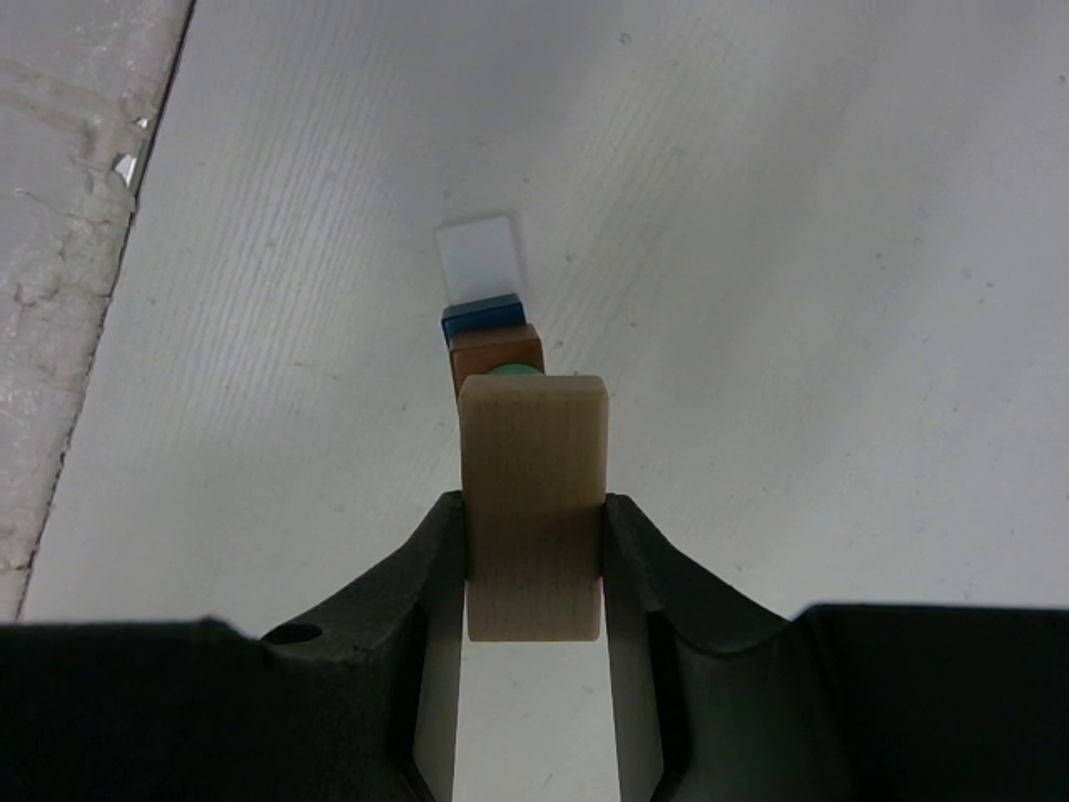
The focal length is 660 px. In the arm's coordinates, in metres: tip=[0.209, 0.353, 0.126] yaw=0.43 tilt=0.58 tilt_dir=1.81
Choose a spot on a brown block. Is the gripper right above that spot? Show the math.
Brown block: pixel (531, 430)
Where the gripper would land: (541, 490)
Error right in the image ≈ -0.003 m
Error up in the image ≈ 0.019 m
Image right, in the arm's axes = (cos(yaw), sin(yaw)) = (cos(0.43), sin(0.43)) = (0.909, 0.417)
Image up, in the arm's axes = (-sin(yaw), cos(yaw)) = (-0.417, 0.909)
Move = error right * image right + error up * image up = -0.003 * (0.909, 0.417) + 0.019 * (-0.417, 0.909) = (-0.011, 0.016) m
New position = tip + move = (0.209, 0.353) + (-0.011, 0.016) = (0.198, 0.369) m
Distance to move = sqrt((-0.011)^2 + 0.016^2) = 0.019 m
Lined up (within 0.02 m)? 0.019 < 0.02, so yes
